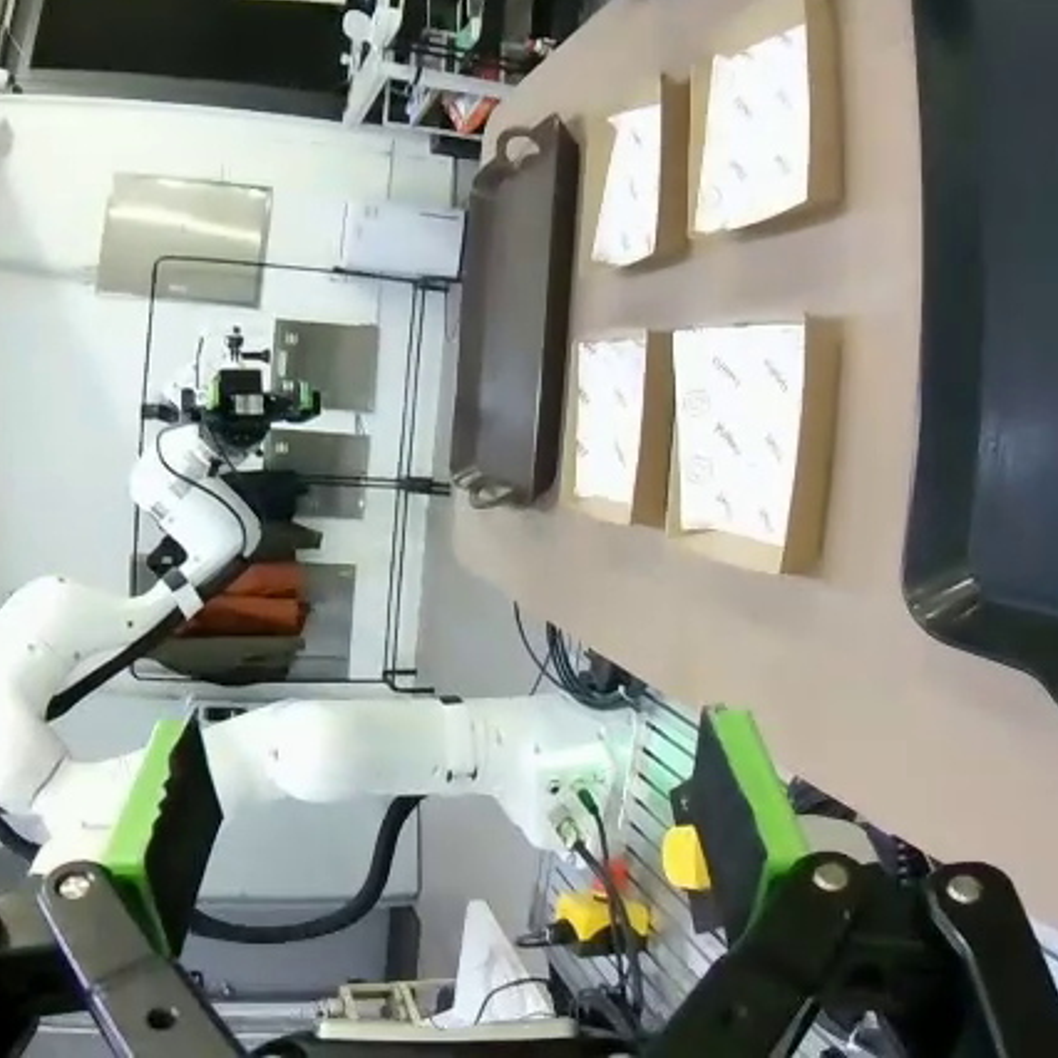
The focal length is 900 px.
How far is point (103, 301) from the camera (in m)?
4.00
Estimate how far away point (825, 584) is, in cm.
46.5
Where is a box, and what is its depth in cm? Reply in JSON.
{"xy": [753, 386], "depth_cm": 51.8}
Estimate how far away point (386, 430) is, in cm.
437.1
